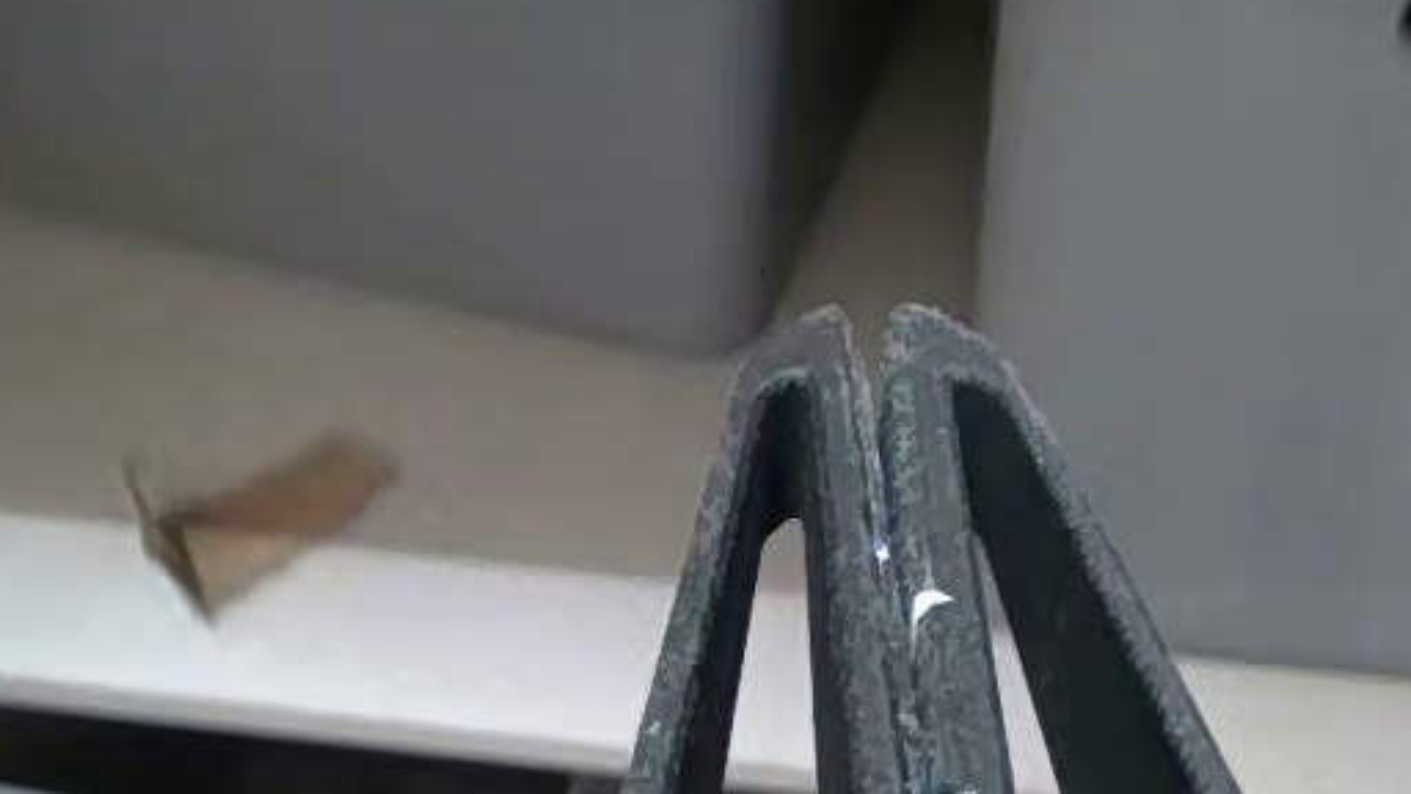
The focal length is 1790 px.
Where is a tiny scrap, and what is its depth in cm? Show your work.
Location: (243, 527)
Edge pixels: (153, 553), (331, 433)
Apparent span = sqrt((331 - 153)^2 + (553 - 433)^2) = 215 px
Actual span: about 7.6 cm
Depth = focal length * actual span / apparent span = 1790 * 7.6 / 215 = 63.3 cm
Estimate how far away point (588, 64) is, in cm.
56.5
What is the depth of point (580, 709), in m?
0.57
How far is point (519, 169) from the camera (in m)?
0.61
